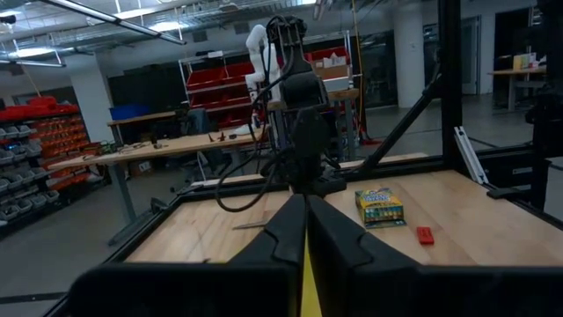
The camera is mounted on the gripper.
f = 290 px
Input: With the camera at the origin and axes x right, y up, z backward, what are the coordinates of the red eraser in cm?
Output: (23.3, -11.5, -47.1)
